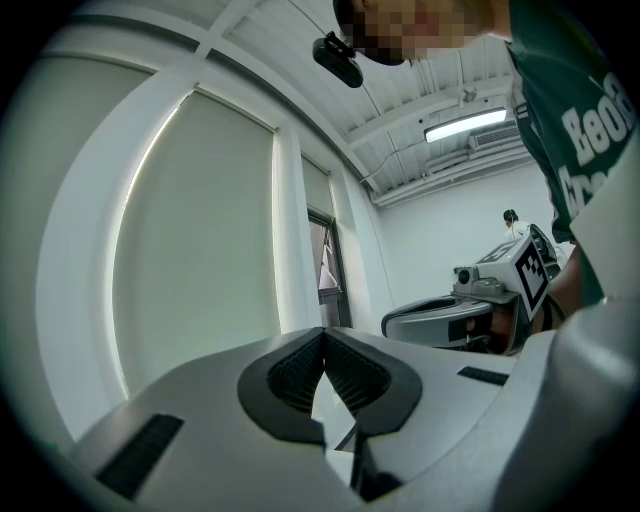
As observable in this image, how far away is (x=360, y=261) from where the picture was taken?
4.673ft

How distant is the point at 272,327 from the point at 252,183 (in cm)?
83.6

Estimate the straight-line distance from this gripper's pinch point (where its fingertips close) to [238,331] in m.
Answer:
0.679

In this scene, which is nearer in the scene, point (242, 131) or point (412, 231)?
point (242, 131)

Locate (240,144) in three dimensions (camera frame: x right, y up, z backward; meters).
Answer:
(-0.532, 0.721, -0.785)

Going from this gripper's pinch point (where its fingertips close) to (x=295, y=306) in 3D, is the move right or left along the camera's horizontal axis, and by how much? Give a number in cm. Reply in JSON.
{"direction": "left", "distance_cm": 14.4}

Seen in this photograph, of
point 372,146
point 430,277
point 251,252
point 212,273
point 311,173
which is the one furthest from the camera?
point 430,277

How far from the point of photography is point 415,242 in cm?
235.3

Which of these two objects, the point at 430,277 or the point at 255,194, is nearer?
the point at 255,194

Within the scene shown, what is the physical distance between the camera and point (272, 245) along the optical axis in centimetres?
84.5

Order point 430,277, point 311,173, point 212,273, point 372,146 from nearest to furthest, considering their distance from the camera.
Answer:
point 212,273, point 311,173, point 372,146, point 430,277

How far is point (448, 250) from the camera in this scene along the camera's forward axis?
206.4 cm

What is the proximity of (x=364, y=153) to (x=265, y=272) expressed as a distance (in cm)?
204.4

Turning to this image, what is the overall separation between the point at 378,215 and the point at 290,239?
220.7 cm

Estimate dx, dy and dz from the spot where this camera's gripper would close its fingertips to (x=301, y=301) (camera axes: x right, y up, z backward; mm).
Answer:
(-110, -177, -615)

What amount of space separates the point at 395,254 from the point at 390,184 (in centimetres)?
134.3

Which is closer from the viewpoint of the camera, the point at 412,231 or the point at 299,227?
the point at 299,227

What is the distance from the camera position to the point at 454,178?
1.898m

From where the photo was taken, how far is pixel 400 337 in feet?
0.375

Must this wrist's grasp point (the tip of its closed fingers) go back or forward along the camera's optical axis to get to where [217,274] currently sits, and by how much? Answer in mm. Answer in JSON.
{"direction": "forward", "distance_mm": 474}

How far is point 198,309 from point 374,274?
1549 millimetres

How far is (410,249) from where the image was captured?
238.4 cm

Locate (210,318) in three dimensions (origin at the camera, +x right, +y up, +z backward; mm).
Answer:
(-462, -263, -515)

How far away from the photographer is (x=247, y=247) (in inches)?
28.54

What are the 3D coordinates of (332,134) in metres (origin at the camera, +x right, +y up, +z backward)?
(0.106, 1.245, -1.317)

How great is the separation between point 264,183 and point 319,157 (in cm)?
90.9

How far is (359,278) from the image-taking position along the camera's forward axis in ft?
4.621
